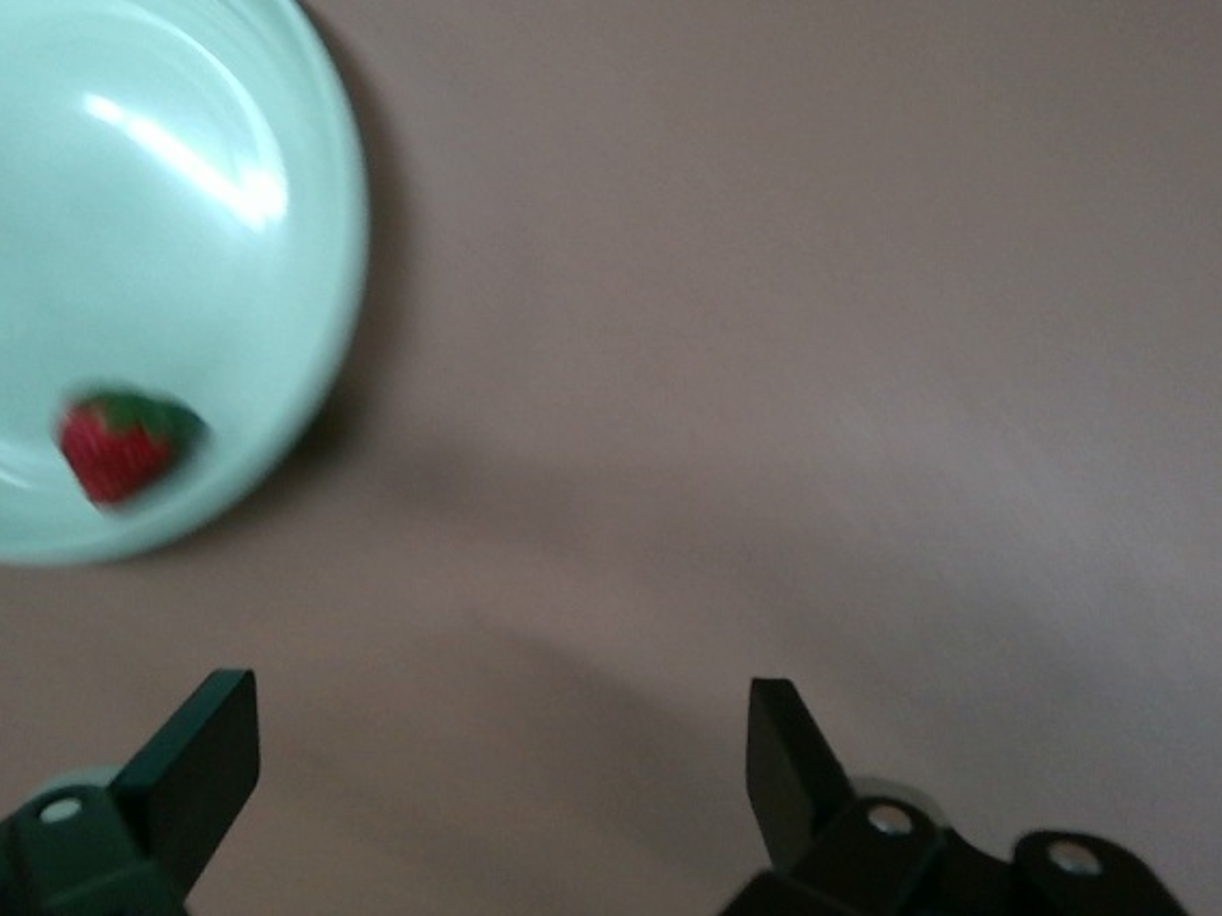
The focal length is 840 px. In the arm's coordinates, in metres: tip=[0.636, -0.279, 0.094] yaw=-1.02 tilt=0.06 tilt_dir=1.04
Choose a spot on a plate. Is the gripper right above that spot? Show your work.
Plate: pixel (65, 248)
Going straight down, the gripper lands at: (532, 594)
Offset right in the picture ≈ -0.142 m
Offset up in the picture ≈ 0.109 m
Picture right, in the arm's axes = (cos(yaw), sin(yaw)) = (cos(-1.02), sin(-1.02)) = (0.523, -0.852)
Picture up, in the arm's axes = (-sin(yaw), cos(yaw)) = (0.852, 0.523)
Move = offset right × picture right + offset up × picture up = -0.142 × (0.523, -0.852) + 0.109 × (0.852, 0.523) = (0.019, 0.178) m
Target = tip + move = (0.636, -0.279) + (0.019, 0.178) = (0.655, -0.101) m
Length of the move = √(0.019² + 0.178²) = 0.179 m
Lined up (within 0.02 m)? 0.179 ≥ 0.02, so no
